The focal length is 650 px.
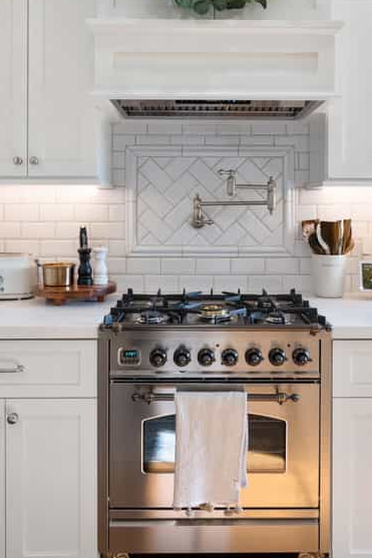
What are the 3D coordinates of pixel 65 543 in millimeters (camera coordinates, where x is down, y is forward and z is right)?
(944, 2457, -431)

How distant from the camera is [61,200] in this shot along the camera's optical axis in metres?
3.08

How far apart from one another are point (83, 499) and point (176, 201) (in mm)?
1358

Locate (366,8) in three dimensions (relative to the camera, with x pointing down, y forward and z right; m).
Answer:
(-1.15, 2.64, 0.77)

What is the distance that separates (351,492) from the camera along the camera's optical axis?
243cm

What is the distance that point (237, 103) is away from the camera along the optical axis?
2.65 meters

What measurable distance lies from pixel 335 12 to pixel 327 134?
52 centimetres

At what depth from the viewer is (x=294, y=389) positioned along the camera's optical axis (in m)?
2.41

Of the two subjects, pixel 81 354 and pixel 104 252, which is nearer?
pixel 81 354

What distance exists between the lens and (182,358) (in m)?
2.37

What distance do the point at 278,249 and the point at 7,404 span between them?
4.63 ft

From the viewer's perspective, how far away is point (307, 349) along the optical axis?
94.1 inches

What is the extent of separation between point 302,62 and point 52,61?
1.05 meters

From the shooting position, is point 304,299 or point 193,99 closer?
point 193,99

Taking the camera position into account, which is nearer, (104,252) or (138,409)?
(138,409)

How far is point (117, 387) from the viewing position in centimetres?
241

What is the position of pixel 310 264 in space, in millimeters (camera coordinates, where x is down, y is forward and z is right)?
(-69, 3077, 593)

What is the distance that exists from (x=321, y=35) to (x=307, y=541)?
1856 mm

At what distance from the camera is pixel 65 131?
2.71m

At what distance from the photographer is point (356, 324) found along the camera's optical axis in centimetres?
241

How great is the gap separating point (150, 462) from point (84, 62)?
162 cm
